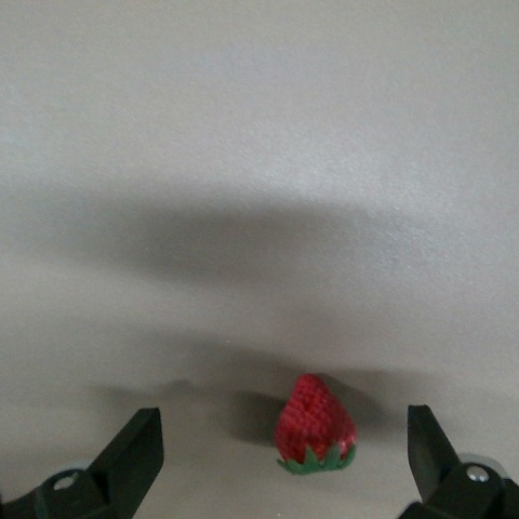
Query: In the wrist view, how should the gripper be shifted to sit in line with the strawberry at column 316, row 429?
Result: Right by 12 mm and down by 0 mm.
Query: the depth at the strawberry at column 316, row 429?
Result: 152 mm.
